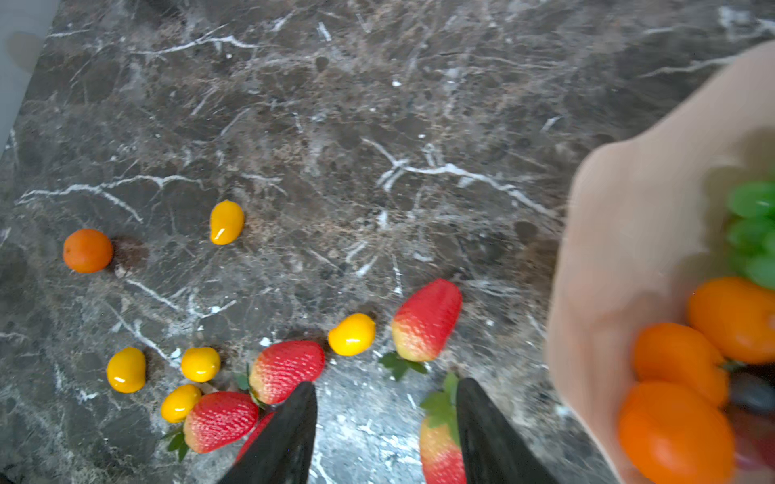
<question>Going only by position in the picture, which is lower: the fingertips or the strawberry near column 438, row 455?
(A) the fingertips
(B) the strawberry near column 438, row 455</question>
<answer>B</answer>
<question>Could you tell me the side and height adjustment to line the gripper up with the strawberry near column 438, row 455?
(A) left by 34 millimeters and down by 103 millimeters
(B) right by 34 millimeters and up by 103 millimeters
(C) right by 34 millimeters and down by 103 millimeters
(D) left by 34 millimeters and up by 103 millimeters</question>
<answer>C</answer>
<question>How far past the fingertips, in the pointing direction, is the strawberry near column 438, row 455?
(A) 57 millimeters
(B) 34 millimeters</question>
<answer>B</answer>
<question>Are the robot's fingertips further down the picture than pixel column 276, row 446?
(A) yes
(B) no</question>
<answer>B</answer>
